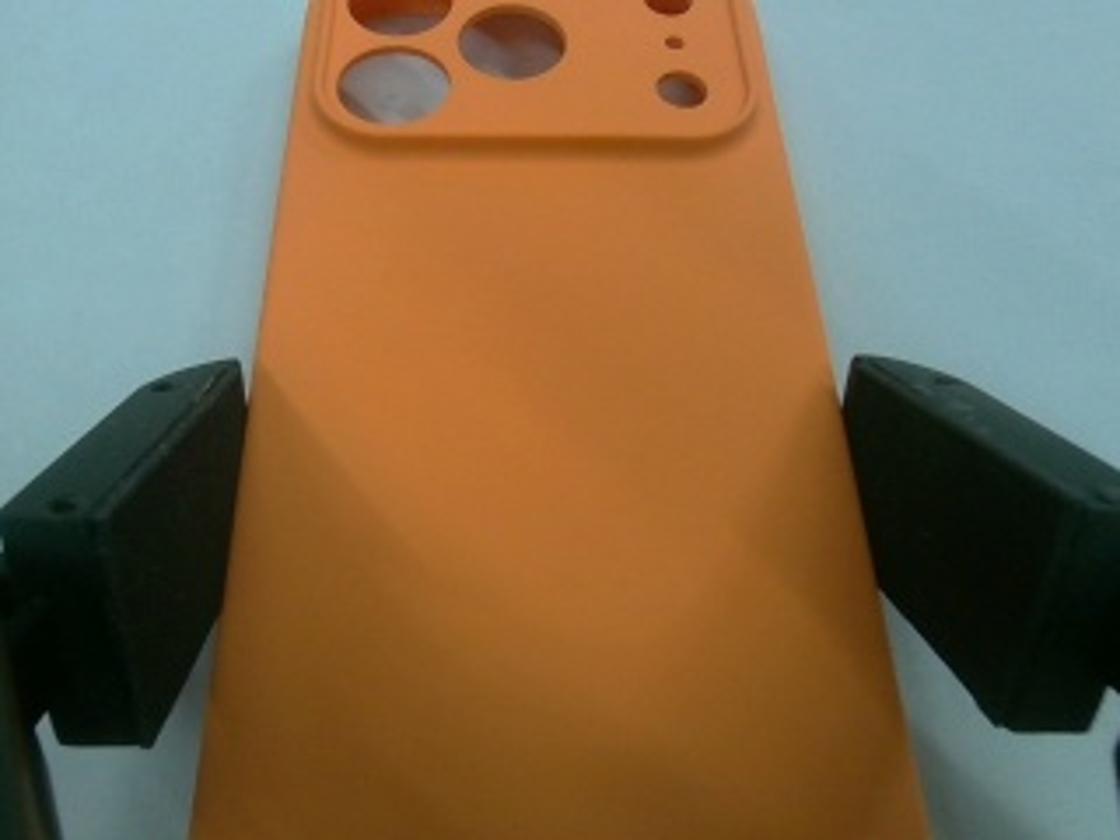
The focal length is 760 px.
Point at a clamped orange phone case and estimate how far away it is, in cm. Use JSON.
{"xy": [554, 642], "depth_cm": 7.6}
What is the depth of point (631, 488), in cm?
8.2
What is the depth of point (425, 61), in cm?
10.8
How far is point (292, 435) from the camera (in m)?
0.085
